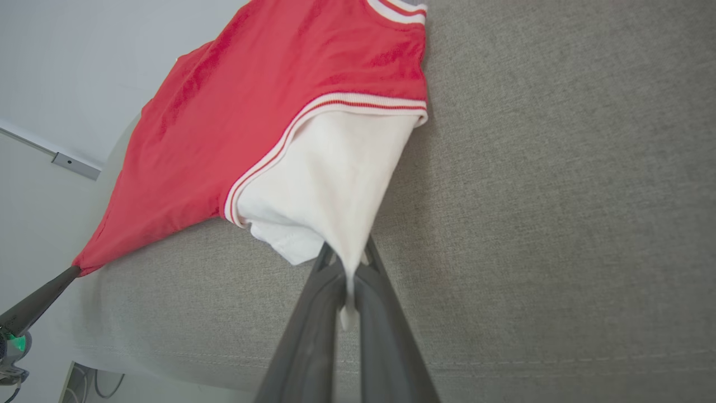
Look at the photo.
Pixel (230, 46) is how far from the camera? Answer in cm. 31.4 cm
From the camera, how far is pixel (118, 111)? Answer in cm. 80.9 cm
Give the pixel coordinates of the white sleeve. (330, 185)
